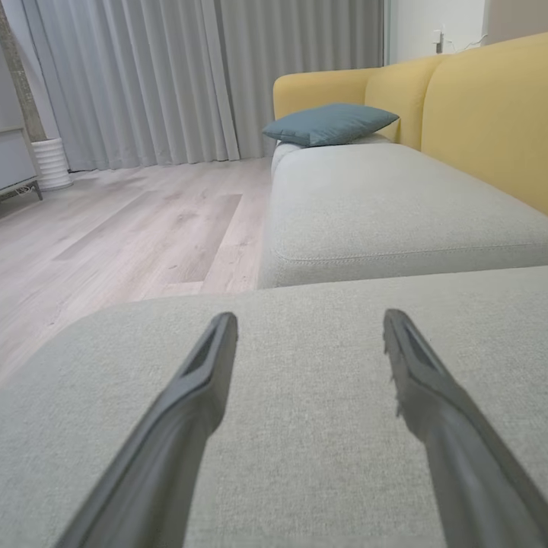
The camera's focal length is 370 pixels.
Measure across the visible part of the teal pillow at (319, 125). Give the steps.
Real span ≈ 64.2 cm
Endpoints: (263, 130), (397, 119)
Span in pixels = sqrt((397 - 263)^2 + (130 - 119)^2) = 134 px
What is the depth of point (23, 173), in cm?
244.8
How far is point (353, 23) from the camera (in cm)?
313.7
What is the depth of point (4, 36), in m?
2.480
